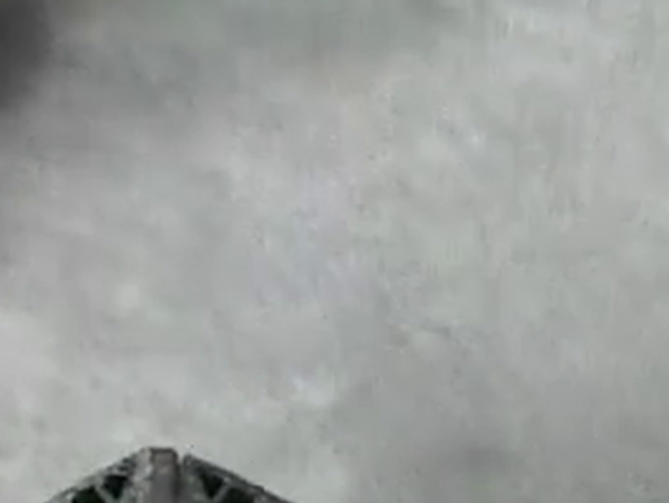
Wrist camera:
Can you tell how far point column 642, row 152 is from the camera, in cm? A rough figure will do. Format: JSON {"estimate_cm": 19}
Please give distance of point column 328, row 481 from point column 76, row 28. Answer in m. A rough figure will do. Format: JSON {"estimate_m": 0.09}
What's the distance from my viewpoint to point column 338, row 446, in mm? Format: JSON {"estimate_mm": 181}
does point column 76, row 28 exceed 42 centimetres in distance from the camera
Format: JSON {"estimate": false}
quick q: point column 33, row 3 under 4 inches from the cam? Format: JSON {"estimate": false}
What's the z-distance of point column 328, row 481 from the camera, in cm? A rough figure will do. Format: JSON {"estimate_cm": 18}
